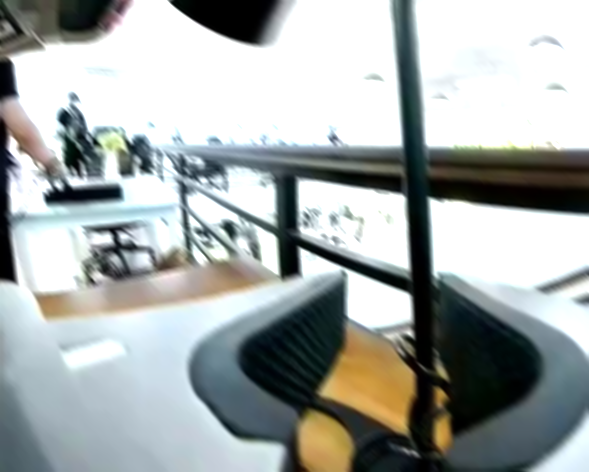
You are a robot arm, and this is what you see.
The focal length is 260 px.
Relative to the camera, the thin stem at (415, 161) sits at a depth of 4.9 inches.
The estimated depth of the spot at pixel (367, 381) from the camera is 14.3 inches.
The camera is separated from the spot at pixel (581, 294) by 40.7 inches.
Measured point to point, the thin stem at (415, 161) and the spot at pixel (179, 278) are 25.8 inches apart.
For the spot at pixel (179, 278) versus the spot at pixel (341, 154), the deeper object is the spot at pixel (179, 278).
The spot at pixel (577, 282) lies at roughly 41.1 inches from the camera.
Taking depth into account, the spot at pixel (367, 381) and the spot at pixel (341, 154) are 14.1 inches apart.
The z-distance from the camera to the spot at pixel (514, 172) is 8.8 inches.
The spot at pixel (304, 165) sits 21.6 inches from the camera.
